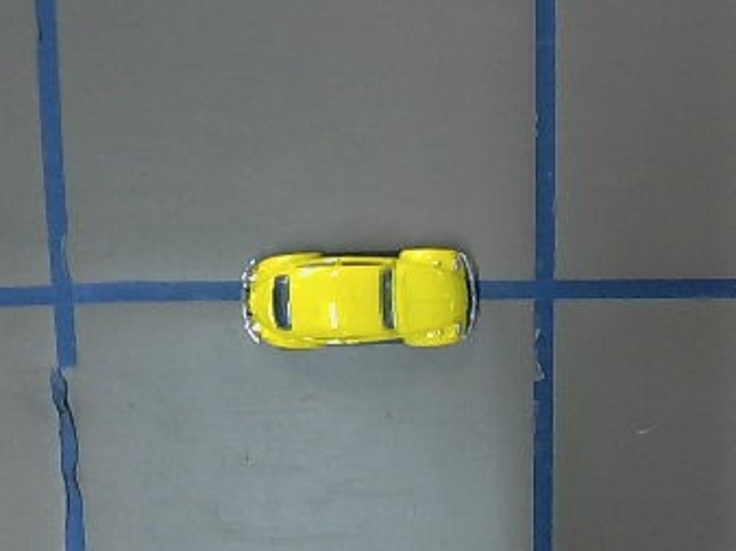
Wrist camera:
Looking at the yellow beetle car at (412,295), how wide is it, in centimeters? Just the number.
4.2
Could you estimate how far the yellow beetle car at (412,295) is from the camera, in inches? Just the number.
18.8
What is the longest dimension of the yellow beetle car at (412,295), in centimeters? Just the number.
11.3
